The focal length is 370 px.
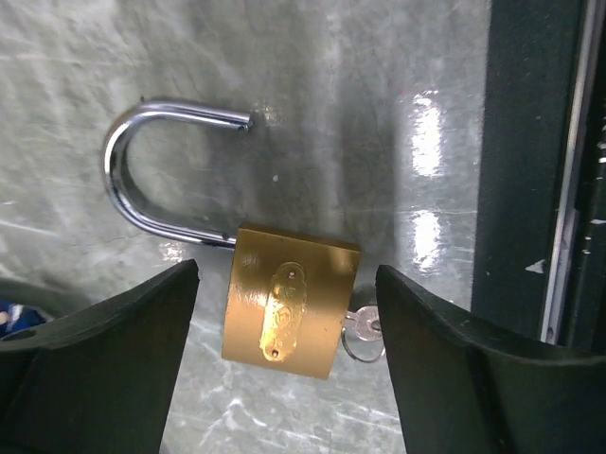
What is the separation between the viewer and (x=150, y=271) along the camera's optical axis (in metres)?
0.173

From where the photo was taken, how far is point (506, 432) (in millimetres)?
60

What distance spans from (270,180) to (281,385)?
108 millimetres

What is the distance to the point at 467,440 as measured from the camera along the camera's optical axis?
0.237 feet

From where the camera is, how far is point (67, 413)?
69mm

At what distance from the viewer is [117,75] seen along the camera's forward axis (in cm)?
14.2

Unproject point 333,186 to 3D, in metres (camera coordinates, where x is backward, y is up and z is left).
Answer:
(-0.151, 0.017, -0.013)

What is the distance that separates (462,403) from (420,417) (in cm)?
2.8

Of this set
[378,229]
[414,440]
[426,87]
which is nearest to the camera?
[414,440]

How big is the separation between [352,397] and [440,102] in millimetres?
147

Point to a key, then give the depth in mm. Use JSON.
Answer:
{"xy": [365, 326], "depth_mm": 165}

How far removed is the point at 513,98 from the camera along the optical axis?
0.446 feet

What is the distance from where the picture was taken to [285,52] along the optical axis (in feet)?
0.442

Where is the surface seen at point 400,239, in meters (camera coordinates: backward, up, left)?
(-0.157, -0.004, -0.042)

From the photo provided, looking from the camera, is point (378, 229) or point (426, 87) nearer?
point (426, 87)

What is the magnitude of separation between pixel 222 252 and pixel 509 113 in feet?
0.422

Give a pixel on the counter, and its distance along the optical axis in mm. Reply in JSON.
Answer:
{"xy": [379, 95], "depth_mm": 137}

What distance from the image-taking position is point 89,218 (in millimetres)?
166

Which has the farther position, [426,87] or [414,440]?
[426,87]
